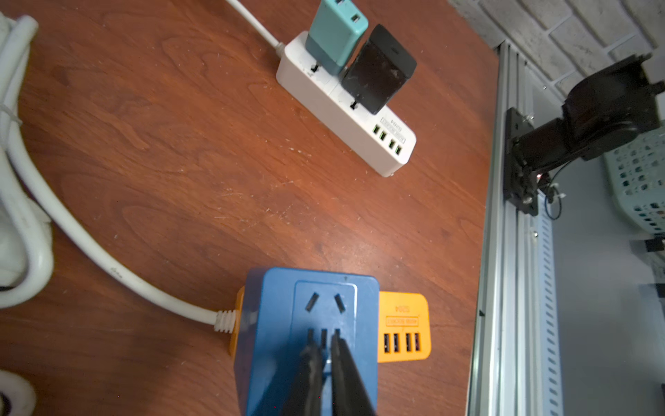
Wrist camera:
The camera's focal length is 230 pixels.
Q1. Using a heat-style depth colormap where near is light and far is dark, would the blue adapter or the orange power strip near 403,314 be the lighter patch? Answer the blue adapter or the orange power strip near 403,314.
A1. the blue adapter

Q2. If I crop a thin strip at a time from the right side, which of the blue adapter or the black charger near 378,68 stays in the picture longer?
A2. the blue adapter

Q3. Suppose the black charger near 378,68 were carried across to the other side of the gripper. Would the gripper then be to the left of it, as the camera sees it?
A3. no

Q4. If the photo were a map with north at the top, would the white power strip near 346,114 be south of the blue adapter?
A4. no

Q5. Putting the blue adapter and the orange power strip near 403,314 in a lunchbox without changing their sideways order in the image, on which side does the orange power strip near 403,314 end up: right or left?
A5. right

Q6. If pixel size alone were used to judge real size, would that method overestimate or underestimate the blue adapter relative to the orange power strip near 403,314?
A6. overestimate

